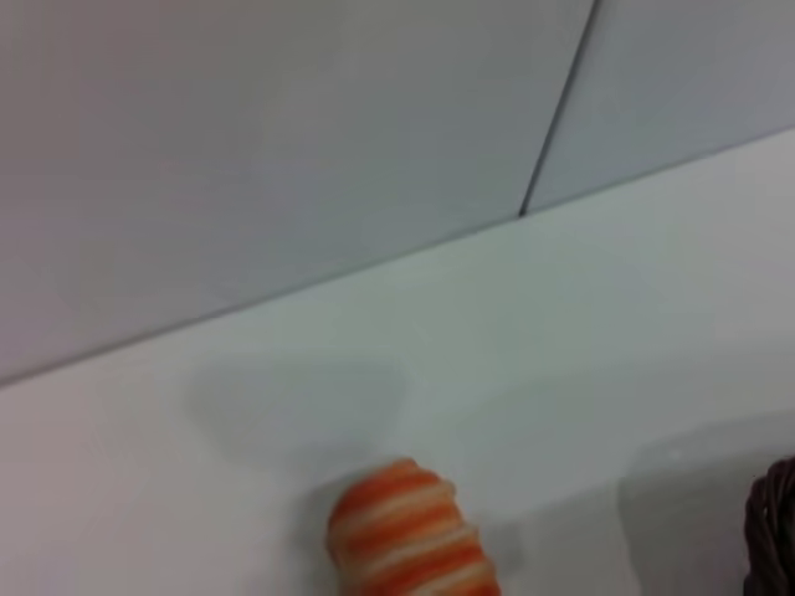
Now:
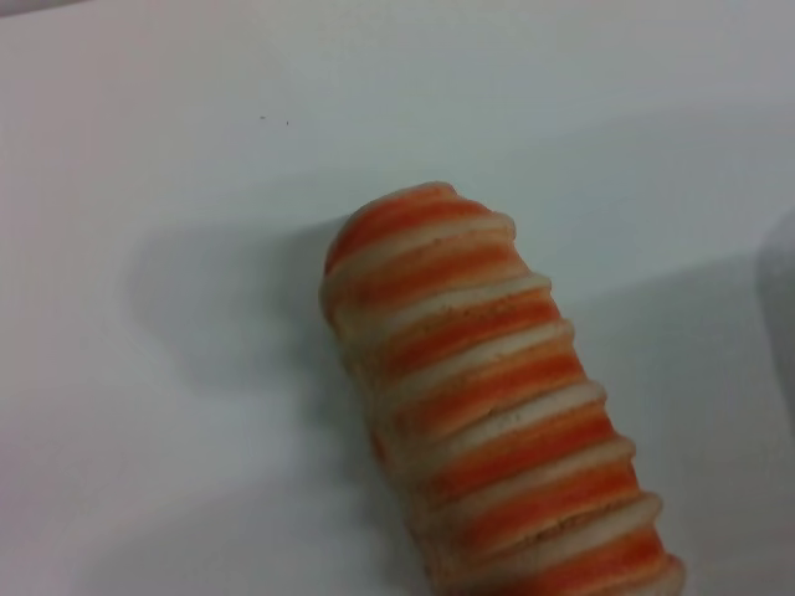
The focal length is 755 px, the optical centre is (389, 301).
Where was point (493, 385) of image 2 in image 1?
out of view
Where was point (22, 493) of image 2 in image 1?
out of view
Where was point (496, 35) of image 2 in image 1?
[446, 329]
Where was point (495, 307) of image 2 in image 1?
[436, 554]
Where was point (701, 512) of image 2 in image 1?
out of view
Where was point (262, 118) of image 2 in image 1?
[287, 403]
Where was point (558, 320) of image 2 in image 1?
[479, 560]
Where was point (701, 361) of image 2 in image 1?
[595, 571]
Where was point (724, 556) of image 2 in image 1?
out of view
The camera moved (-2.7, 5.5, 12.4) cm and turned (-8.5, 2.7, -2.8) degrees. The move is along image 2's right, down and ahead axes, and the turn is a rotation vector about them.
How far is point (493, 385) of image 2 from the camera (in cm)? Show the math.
Same point in image 1: out of view, so can't triangulate
Estimated depth ≈ 19.1 cm
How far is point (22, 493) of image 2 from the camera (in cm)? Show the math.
Same point in image 1: out of view, so can't triangulate
Estimated depth ≈ 21.3 cm
